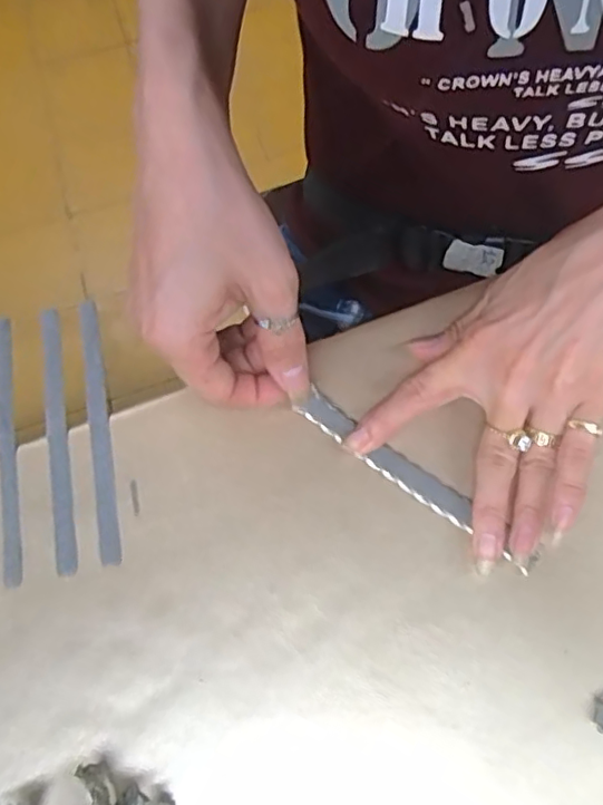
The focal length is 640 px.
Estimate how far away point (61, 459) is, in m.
0.305
